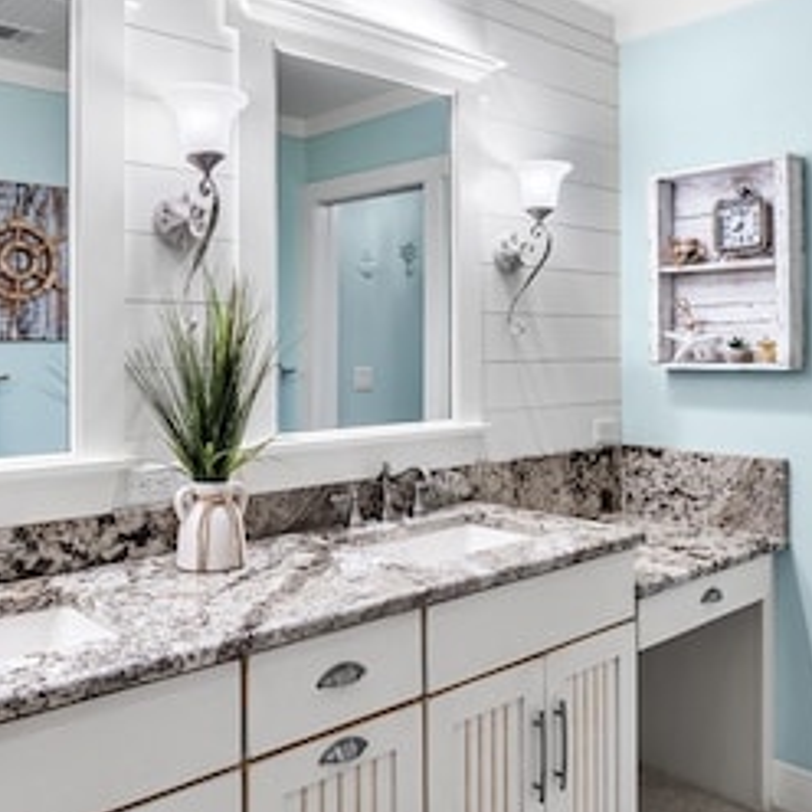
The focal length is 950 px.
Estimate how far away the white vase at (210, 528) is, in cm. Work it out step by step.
Edges: (210, 482), (210, 573)
True size ≈ 18.2 cm
Size in pixels = 573 - 482 = 91 px
Depth = focal length * true size / size in pixels = 950 * 18.2 / 91 = 190.0 cm
